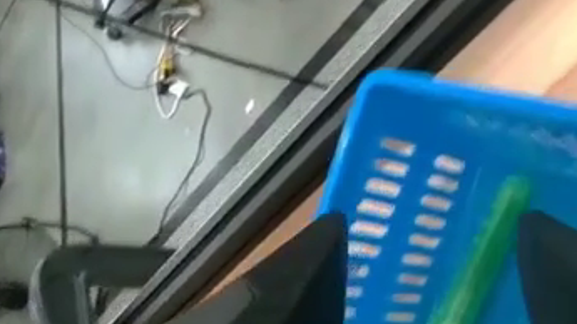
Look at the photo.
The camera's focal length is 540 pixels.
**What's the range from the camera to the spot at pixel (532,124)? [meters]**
0.126m.

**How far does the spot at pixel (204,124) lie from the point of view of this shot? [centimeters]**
210.3cm.

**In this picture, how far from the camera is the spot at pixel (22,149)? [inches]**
150.9in.

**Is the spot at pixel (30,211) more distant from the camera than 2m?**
Yes.

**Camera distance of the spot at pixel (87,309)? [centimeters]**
36.0cm.

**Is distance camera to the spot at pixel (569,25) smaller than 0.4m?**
Yes.

